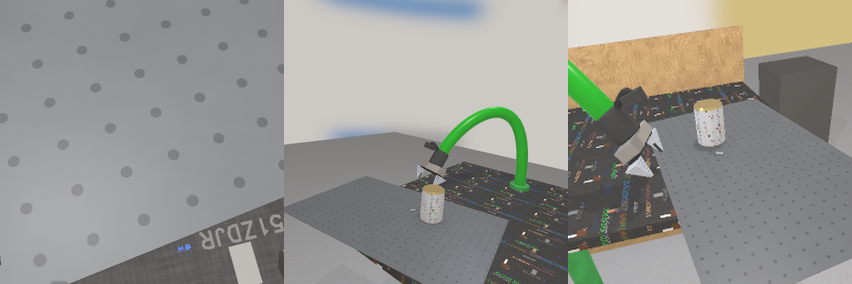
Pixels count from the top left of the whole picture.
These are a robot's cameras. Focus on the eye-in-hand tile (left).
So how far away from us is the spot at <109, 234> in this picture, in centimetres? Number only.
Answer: 18.5
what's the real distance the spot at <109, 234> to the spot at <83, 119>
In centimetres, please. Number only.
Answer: 6.0
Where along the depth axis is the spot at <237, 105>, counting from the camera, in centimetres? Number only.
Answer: 20.5
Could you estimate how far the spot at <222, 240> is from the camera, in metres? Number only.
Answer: 0.182
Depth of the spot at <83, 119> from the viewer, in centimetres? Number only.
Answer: 20.6
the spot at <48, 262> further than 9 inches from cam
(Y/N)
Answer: N
